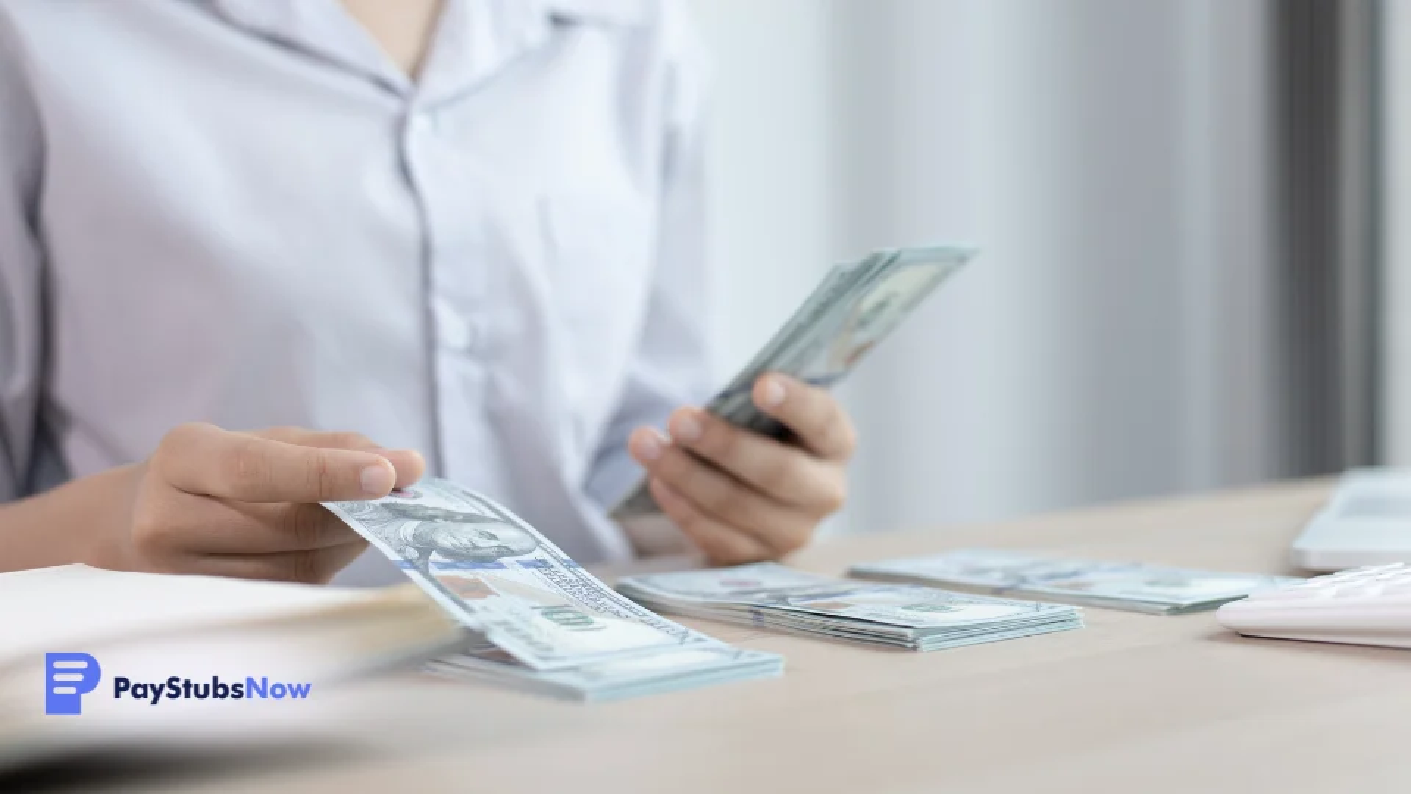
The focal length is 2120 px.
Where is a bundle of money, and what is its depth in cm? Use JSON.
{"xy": [847, 607], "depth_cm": 68.7}
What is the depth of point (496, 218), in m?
1.031
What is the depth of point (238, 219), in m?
0.951
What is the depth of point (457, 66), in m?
1.028
